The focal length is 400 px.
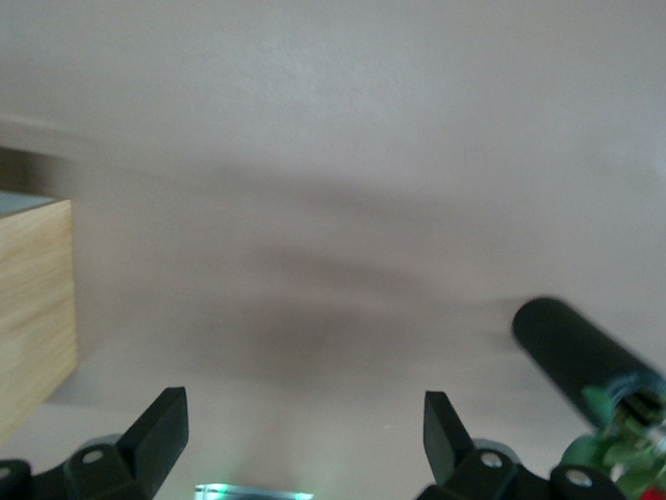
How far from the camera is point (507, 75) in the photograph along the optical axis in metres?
0.50

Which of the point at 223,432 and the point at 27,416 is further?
the point at 223,432

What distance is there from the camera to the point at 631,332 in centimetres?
61.8

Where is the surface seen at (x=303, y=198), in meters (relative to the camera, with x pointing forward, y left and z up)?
(0.536, 0.043, 0.071)

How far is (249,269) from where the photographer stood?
22.15 inches

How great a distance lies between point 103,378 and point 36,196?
282 millimetres

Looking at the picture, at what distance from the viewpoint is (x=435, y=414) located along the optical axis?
0.429ft

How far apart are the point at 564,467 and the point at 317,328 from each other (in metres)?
0.48

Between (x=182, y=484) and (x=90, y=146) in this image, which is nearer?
(x=90, y=146)

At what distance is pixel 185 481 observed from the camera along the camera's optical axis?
67.5 cm

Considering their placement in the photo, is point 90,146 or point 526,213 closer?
point 90,146

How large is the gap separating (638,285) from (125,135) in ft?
2.46

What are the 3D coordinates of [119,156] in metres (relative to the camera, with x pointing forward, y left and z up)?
(0.510, 0.276, 0.121)

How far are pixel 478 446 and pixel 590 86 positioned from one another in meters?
0.55

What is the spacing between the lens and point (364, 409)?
0.64m

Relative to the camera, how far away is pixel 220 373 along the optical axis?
61.2 centimetres

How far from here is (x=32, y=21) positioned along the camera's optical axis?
0.46 metres

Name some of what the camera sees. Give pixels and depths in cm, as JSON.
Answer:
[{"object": "cabinet", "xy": [36, 311], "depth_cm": 48.8}]
